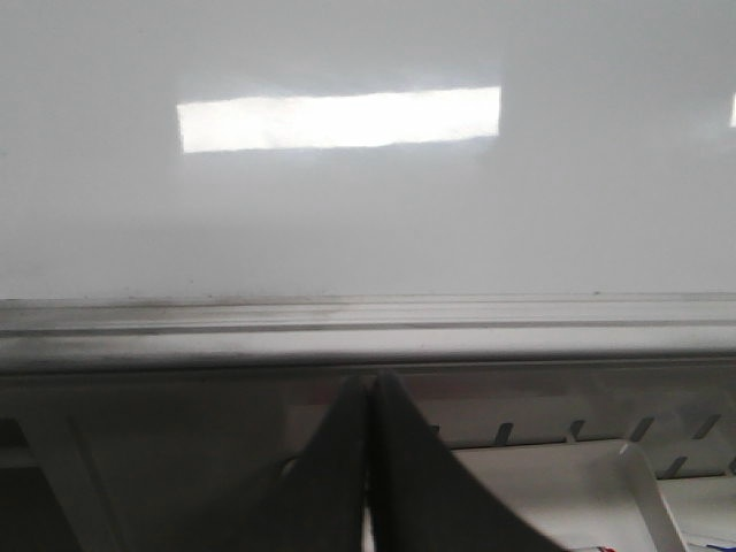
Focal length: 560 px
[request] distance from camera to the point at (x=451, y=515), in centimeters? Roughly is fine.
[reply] 7 centimeters
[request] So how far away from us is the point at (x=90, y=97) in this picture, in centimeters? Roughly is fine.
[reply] 20 centimeters
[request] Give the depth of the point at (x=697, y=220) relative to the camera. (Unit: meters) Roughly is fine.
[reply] 0.22 meters
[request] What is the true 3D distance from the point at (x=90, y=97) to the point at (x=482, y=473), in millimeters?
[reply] 260 millimeters
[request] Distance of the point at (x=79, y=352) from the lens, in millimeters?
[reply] 181 millimeters
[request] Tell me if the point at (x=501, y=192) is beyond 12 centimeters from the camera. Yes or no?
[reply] yes
